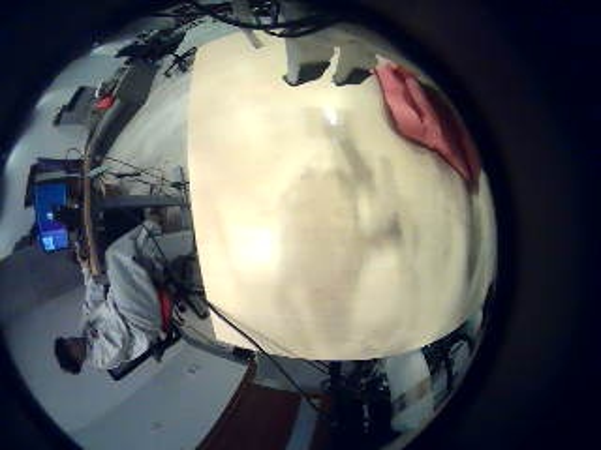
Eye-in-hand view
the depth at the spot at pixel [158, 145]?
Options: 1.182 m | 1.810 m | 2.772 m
1.182 m
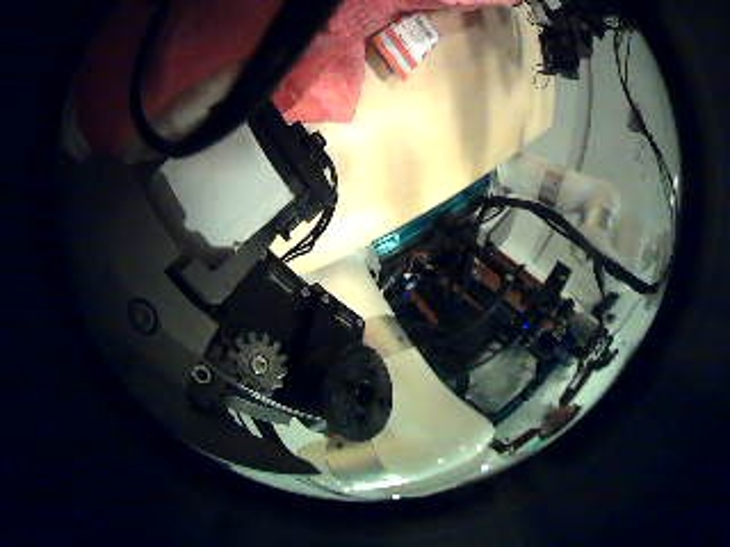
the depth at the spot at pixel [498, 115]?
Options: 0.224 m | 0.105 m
0.224 m
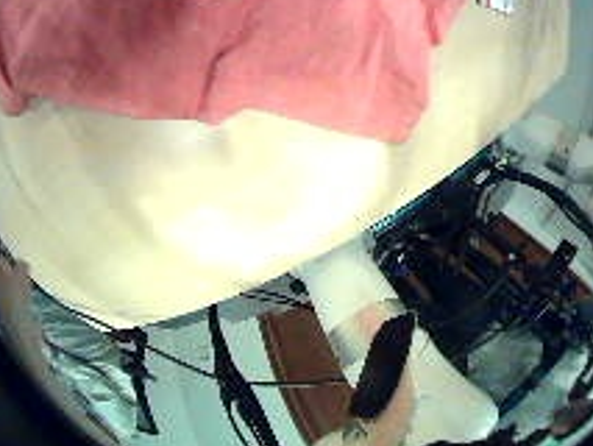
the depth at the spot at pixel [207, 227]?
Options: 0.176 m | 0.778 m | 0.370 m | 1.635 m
0.176 m
